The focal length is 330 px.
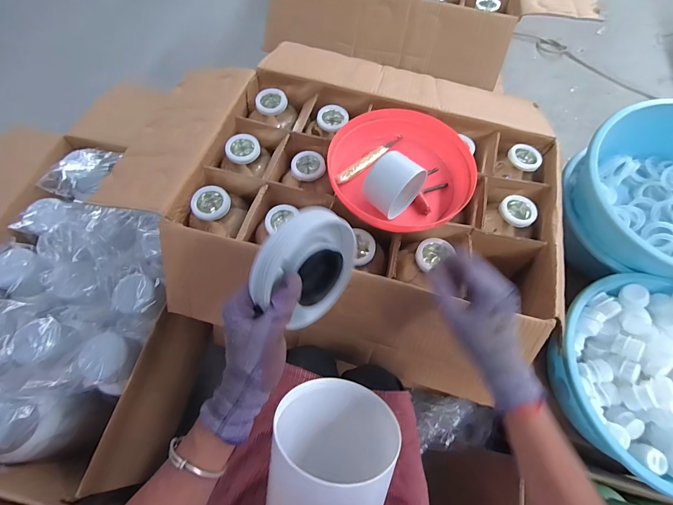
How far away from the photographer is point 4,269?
64.7 cm

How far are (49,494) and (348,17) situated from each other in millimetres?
1093

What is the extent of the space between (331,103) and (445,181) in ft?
0.87

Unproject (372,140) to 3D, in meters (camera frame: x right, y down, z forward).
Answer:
(0.061, -0.191, 0.562)

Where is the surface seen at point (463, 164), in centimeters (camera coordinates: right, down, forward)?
(20.8, -14.4, 54.1)

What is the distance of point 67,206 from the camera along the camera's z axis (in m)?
0.73

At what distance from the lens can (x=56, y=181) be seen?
2.481 ft

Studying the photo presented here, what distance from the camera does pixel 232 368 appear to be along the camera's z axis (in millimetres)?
304

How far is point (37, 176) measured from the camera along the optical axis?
743 millimetres

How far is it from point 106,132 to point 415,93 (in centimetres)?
68.9

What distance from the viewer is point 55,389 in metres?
0.59

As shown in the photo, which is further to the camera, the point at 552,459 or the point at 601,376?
the point at 601,376

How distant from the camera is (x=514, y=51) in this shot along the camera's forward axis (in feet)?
4.97

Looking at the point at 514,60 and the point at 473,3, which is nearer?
the point at 473,3

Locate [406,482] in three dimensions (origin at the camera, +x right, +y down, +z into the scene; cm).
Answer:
(9.3, 30.7, 44.3)

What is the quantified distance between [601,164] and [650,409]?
49.5 cm

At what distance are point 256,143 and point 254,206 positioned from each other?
0.400 ft

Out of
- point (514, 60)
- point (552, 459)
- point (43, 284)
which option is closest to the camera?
point (552, 459)

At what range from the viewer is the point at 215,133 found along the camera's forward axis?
57.8 cm

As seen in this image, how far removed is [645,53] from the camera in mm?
1595

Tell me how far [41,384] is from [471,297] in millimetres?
731

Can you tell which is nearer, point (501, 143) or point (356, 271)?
point (356, 271)

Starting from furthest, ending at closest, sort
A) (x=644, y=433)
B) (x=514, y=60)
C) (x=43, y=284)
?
(x=514, y=60) > (x=43, y=284) > (x=644, y=433)
